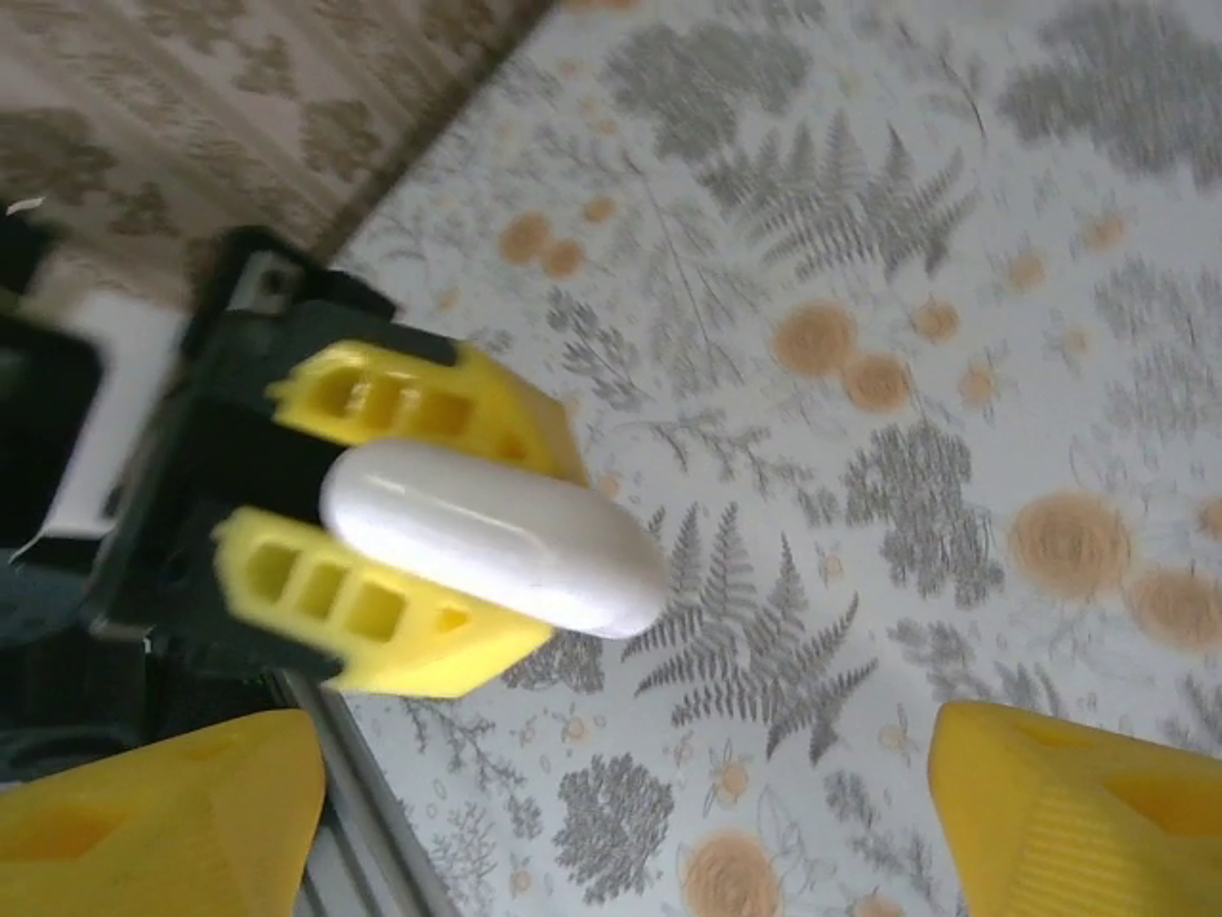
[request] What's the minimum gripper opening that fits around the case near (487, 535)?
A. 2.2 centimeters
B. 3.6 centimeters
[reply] A. 2.2 centimeters
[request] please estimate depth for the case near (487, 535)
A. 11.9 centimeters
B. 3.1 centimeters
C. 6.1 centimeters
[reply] A. 11.9 centimeters
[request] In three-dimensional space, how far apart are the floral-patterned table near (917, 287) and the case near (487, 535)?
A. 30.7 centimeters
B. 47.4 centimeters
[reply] A. 30.7 centimeters
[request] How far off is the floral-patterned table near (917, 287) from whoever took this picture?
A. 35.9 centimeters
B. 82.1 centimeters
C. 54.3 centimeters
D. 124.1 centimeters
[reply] A. 35.9 centimeters
